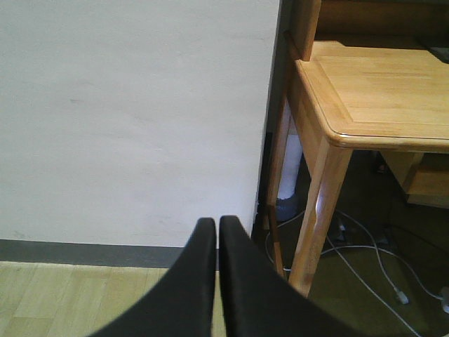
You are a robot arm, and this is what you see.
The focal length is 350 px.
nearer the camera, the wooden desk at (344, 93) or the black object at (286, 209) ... The wooden desk
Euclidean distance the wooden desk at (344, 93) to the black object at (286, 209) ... 80cm
